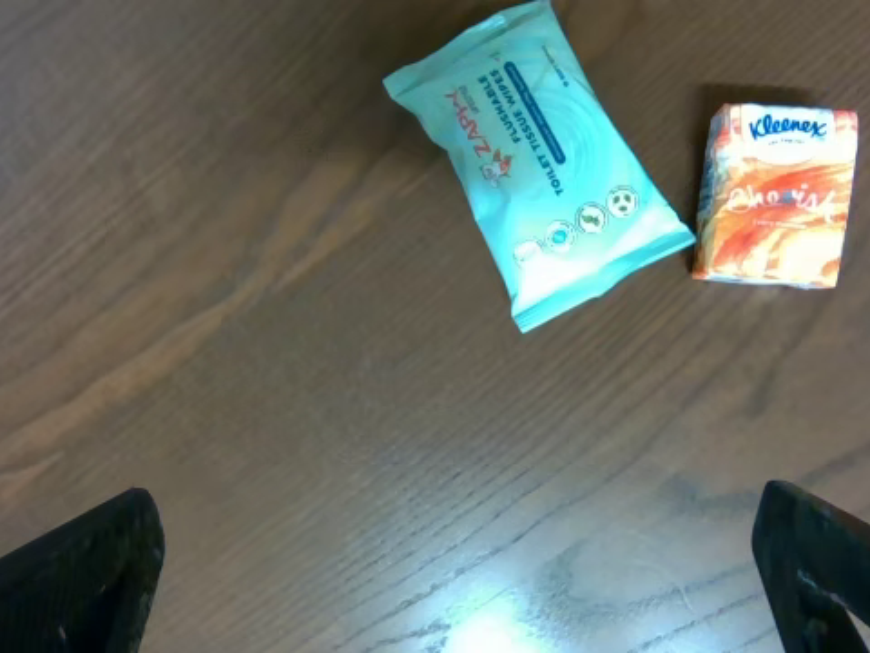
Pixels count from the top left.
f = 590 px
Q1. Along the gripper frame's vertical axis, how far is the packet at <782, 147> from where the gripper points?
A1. 1.5 in up

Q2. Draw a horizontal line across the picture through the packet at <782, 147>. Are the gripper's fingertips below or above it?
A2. below

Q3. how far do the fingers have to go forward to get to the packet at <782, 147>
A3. about 6.9 in

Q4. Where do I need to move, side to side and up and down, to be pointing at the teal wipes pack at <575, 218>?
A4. 2.1 in right, 0.3 in up

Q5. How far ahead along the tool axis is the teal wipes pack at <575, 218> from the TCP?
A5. about 6.9 in

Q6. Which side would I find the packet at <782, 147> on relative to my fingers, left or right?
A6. right

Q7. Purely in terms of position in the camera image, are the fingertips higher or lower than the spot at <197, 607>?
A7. higher

